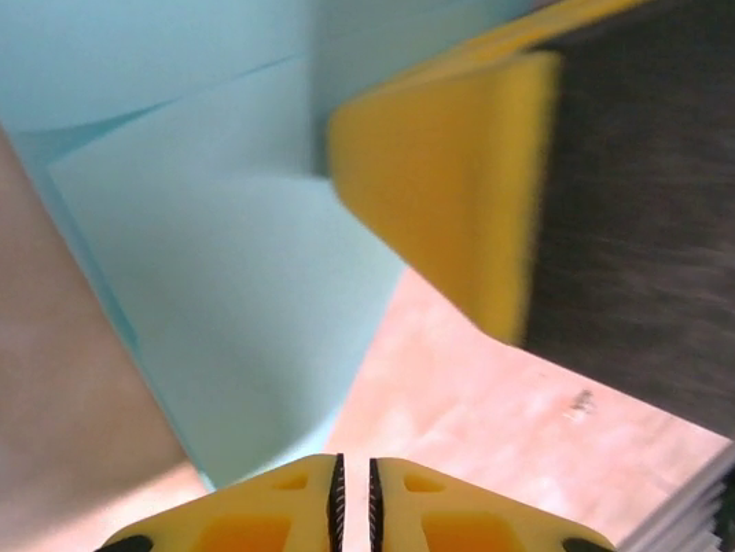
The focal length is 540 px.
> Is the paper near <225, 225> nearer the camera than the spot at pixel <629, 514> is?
yes
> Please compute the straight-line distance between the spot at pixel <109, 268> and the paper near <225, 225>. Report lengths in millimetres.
18 millimetres
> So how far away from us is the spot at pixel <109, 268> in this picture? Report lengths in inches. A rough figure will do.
3 inches
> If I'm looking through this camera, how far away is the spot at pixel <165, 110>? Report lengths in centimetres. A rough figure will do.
7 centimetres
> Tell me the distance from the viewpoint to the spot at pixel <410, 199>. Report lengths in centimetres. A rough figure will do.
7 centimetres
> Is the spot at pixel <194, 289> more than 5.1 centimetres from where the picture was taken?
yes
